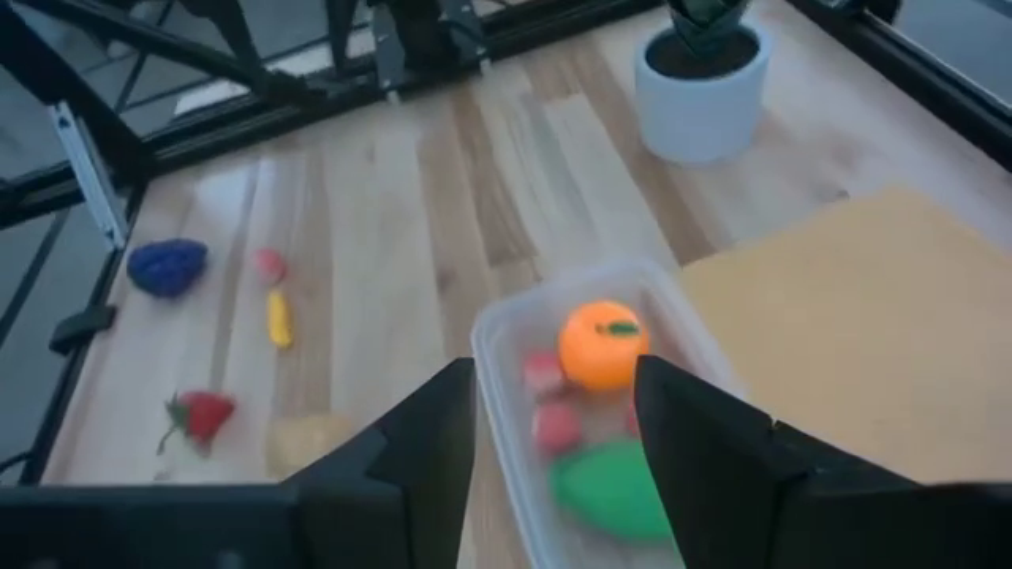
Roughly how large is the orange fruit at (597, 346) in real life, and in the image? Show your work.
Actual size ≈ 5.1 cm
Edge pixels: (558, 346), (649, 346)
Size in pixels = 649 − 558 = 91 px
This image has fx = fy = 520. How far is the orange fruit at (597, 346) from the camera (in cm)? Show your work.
Depth = focal length × actual size ÷ size in pixels = 520 × 5.1 ÷ 91 = 29.1 cm
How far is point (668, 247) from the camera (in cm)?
37.4
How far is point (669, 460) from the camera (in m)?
0.088
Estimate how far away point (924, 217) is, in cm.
30.6
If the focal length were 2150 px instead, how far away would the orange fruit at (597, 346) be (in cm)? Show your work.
Depth = focal length × actual size ÷ size in pixels = 2150 × 5.1 ÷ 91 = 120.5 cm
